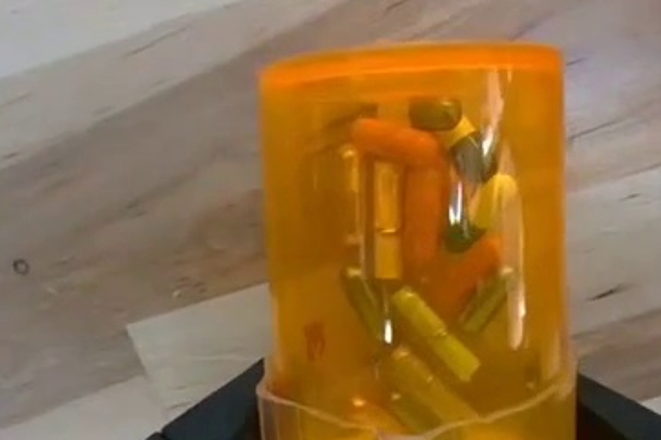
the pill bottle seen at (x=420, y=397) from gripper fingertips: 3.8 centimetres
